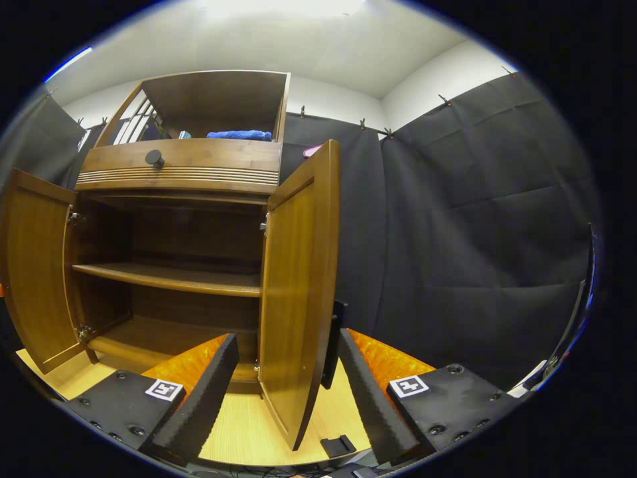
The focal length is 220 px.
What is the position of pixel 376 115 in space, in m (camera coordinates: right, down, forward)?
(0.735, -1.600, 2.020)

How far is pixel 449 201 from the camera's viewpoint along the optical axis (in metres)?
0.823

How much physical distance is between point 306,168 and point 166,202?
0.418m

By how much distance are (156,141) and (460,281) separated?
3.737 ft

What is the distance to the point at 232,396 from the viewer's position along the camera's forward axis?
0.374 metres

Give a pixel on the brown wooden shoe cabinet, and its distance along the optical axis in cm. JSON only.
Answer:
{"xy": [184, 169], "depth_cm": 37.3}

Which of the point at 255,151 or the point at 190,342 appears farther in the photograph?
the point at 190,342

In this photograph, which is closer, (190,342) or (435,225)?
(190,342)

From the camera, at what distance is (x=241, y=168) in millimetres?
418

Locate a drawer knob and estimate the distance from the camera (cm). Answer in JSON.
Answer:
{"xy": [154, 158], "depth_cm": 31.4}

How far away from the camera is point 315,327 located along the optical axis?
0.175 m

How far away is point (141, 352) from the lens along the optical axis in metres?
0.369

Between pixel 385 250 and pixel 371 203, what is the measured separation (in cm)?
29.2

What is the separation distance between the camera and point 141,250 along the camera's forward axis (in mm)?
596

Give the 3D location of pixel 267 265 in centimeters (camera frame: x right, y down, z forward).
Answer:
(-9.8, 5.9, 39.7)

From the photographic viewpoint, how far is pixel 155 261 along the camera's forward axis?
61.1cm

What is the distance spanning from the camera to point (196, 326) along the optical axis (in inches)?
26.10

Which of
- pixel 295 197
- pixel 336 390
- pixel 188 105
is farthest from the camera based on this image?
pixel 188 105

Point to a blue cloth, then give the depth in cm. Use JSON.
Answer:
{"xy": [237, 135], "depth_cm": 45.4}

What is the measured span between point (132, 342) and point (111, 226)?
0.456 m
